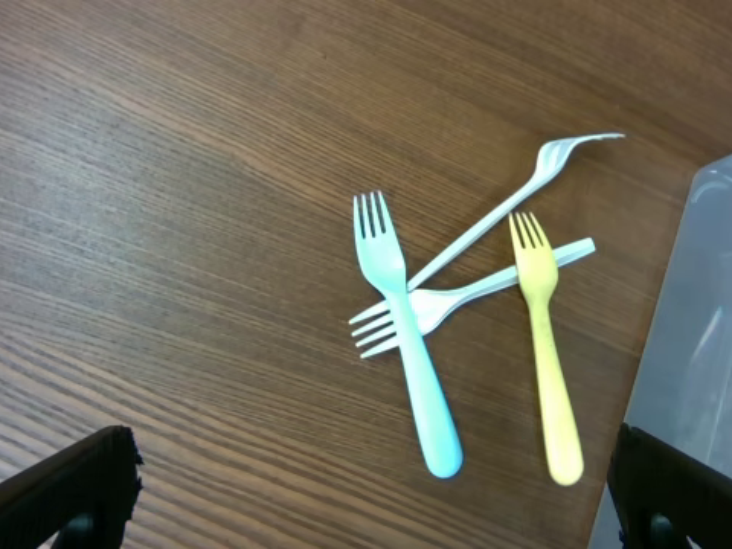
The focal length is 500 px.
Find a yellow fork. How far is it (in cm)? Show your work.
Pixel: (532, 249)
Opposite edges: (528, 214), (571, 484)
Apparent size = sqrt((571 - 528)^2 + (484 - 214)^2) = 273 px
Real size: about 15.7 cm
Distance = focal length * real size / apparent size = 500 * 15.7 / 273 = 28.8 cm
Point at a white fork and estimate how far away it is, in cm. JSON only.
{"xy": [433, 302], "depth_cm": 27.3}
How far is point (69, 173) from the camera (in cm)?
24.7
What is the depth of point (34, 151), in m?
0.24
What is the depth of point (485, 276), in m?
0.29
